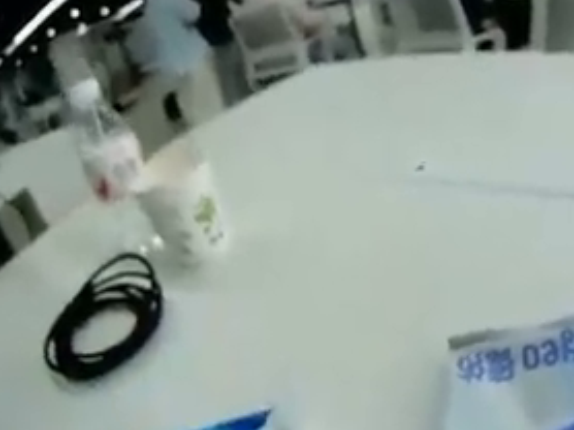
Dragging both straight at the camera, does the wipes pack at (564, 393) reach it after the paper cup? No.
If the arm carries something sideways from the wipes pack to the paper cup, which direction does it move across the picture, right or left? Left.
After rotating the image 180 degrees, does the paper cup appear to the left of the wipes pack? No.
In the OpenGL convention, where the camera looks down the negative z axis, which object has the more negative z value, the wipes pack or the paper cup? The paper cup.
Scrolling through this picture from its lower end, which of the paper cup or the wipes pack do you come across first? The wipes pack.
